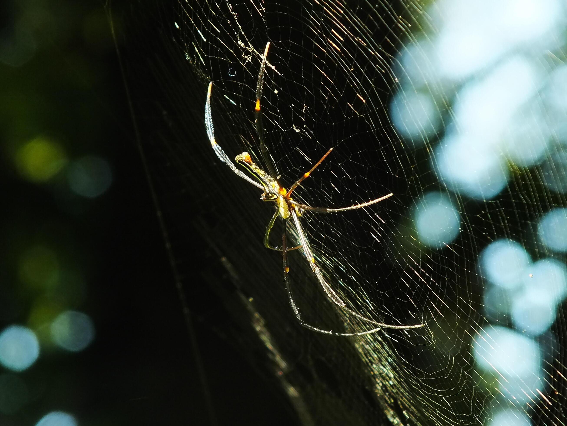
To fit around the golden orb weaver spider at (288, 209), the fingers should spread 5 centimetres.
